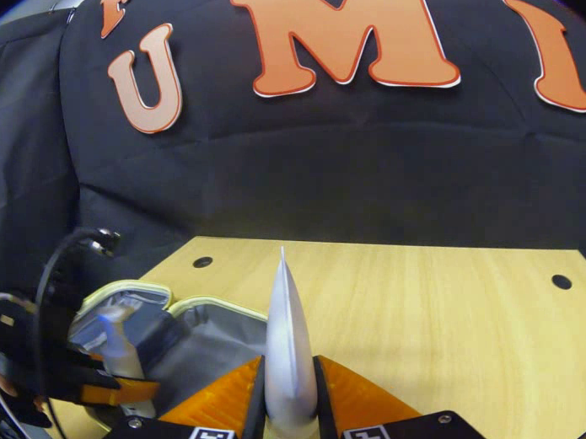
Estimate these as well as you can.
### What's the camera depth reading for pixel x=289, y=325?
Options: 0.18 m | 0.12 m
0.12 m

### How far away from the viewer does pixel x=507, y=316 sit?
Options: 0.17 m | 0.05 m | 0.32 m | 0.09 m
0.32 m

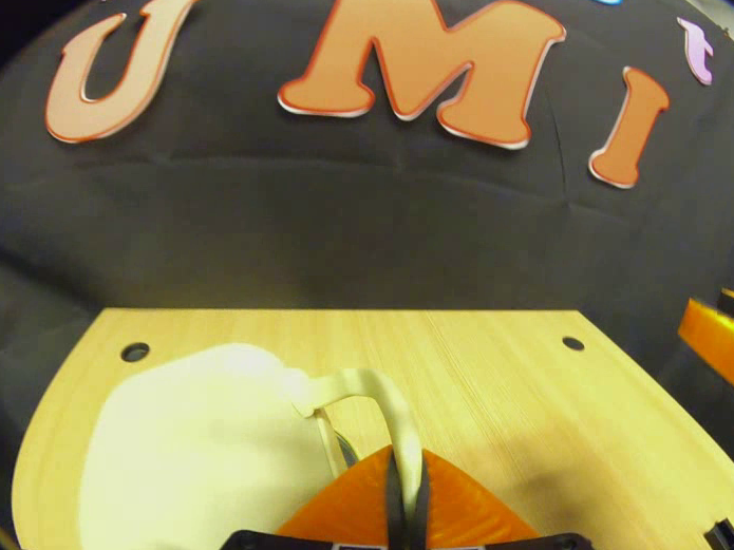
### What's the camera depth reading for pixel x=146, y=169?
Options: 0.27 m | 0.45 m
0.45 m

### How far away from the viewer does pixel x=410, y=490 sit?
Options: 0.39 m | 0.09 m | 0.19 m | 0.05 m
0.09 m

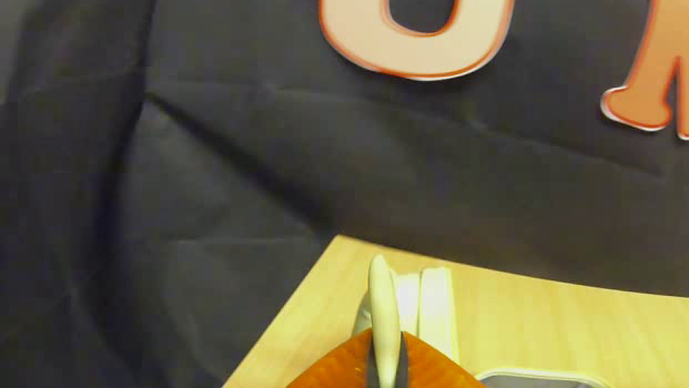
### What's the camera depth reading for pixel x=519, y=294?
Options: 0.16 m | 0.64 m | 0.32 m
0.64 m

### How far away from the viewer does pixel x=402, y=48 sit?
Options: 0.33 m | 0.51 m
0.51 m

